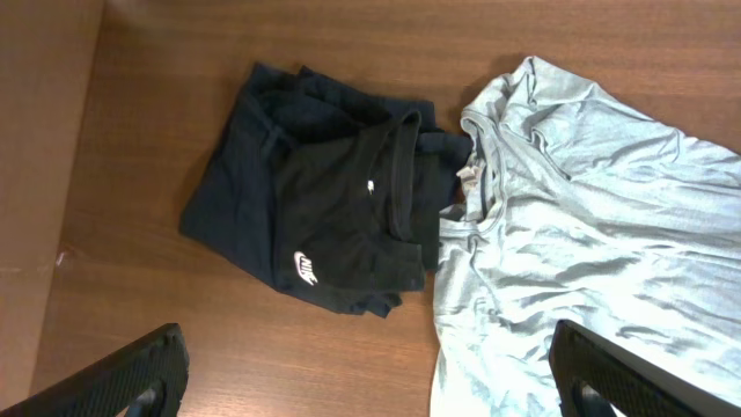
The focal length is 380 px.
In the pointing direction, the distance still to close between the jaws and the navy T-shirt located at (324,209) is 28.7 cm.
For the fingers to line up with the navy T-shirt, the hand should shift 5.0 cm to the left.
